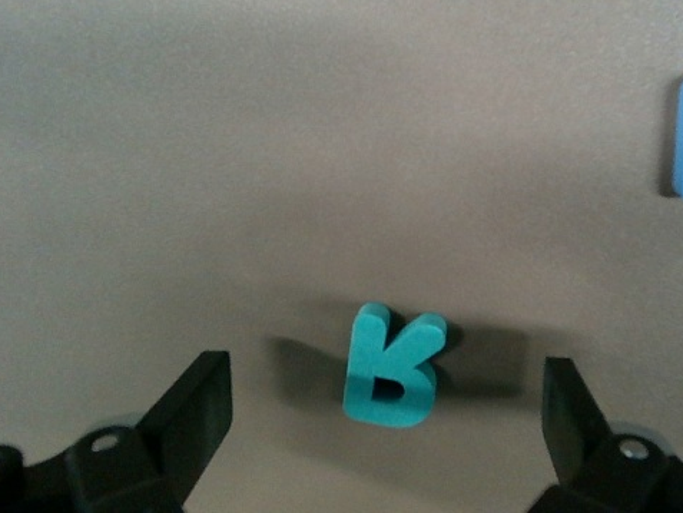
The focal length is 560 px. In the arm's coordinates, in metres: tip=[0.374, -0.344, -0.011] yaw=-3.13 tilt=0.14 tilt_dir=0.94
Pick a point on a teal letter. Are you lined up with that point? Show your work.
Teal letter: at (391, 366)
Where the gripper would land: (387, 385)
Gap right in the picture ≈ 0.003 m
Gap up in the picture ≈ 0.014 m
Picture right, in the arm's axes = (cos(yaw), sin(yaw)) = (cos(-3.13), sin(-3.13)) = (-1.000, -0.012)
Picture up, in the arm's axes = (-sin(yaw), cos(yaw)) = (0.012, -1.000)
Move = gap right · picture right + gap up · picture up = 0.003 · (-1.000, -0.012) + 0.014 · (0.012, -1.000) = (-0.003, -0.014) m
New position = tip + move = (0.374, -0.344) + (-0.003, -0.014) = (0.371, -0.358) m
Distance to move = √((-0.003)² + (-0.014)²) = 0.014 m
Lined up (within 0.02 m)? 0.014 < 0.02, so yes
